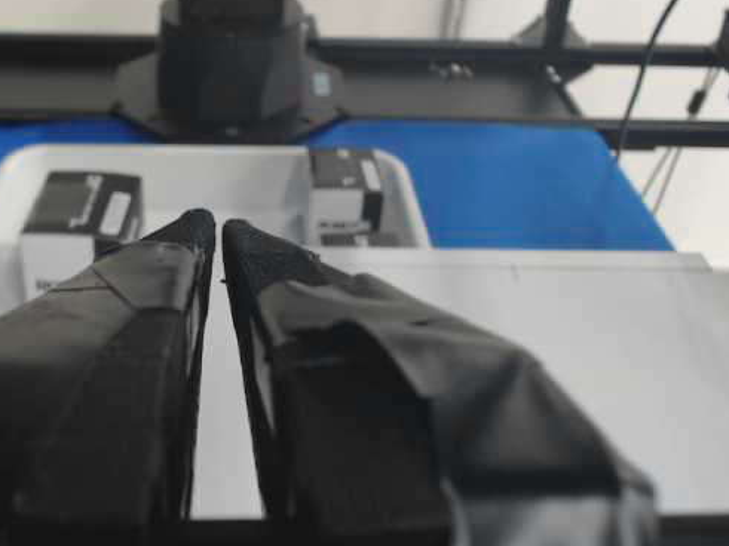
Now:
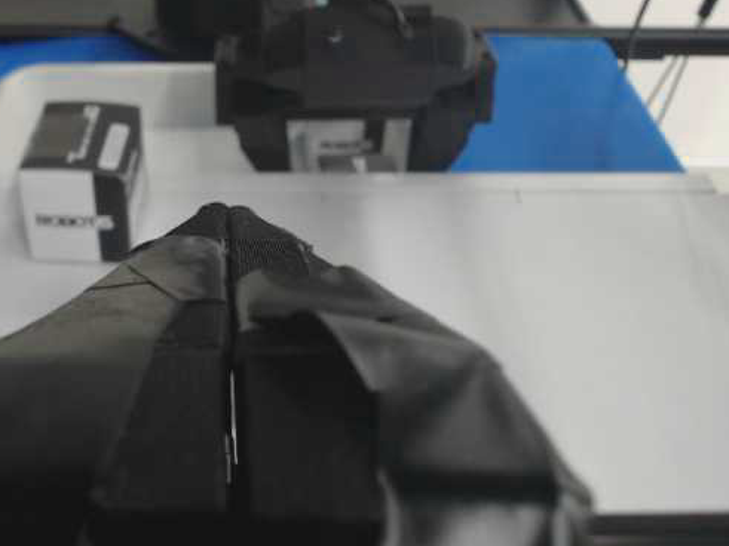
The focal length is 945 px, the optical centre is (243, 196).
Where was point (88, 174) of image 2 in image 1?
[89, 238]
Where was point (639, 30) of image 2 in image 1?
[629, 121]
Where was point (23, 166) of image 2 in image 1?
[24, 232]
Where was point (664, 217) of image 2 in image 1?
[660, 293]
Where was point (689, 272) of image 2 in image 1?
[687, 346]
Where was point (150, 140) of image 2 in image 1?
[150, 212]
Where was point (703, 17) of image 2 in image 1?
[692, 112]
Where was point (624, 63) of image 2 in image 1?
[616, 153]
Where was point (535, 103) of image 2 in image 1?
[529, 188]
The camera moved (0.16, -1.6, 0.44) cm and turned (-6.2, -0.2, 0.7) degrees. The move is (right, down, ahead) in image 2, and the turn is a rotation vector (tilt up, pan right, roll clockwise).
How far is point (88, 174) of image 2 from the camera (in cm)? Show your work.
Same point in image 1: (89, 238)
Lens distortion: small
With the camera's turn undone = (89, 238) rotated by (6.2, 0.2, -0.7) degrees = (92, 138)
Disparity in y = 138 - 174 = -36 px
Pixels from centre = 138 - 196 = -58 px
Depth = (focal length * move down - pixels from centre * move ahead) / disparity = (945 * (-1.6) - (-58) * 0.44) / (-36) = (-1512 - (-25.52)) / (-36) = -1486.48 / (-36) = 41.3 cm
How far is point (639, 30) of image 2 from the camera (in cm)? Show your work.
Same point in image 1: (629, 121)
Lens distortion: small
With the camera's turn undone = (629, 121) rotated by (6.2, 0.2, -0.7) degrees = (637, 12)
Disparity in y = 12 - 30 = -18 px
Pixels from centre = 12 - 196 = -184 px
Depth = (focal length * move down - pixels from centre * move ahead) / disparity = (945 * (-1.6) - (-184) * 0.44) / (-18) = (-1512 - (-80.96)) / (-18) = -1431.04 / (-18) = 79.5 cm
